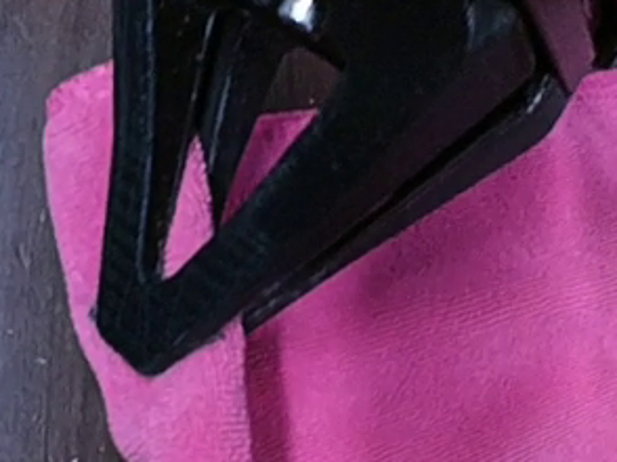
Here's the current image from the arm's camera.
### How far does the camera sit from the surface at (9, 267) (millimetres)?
148mm or so.

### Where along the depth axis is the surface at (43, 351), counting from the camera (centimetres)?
It's roughly 14.6cm from the lens.

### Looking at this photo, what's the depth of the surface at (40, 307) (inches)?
That's 5.8in.

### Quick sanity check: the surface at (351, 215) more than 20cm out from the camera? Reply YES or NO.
NO

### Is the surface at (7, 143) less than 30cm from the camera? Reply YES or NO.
YES

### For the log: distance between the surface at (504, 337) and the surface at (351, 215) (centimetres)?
Approximately 8.7cm.

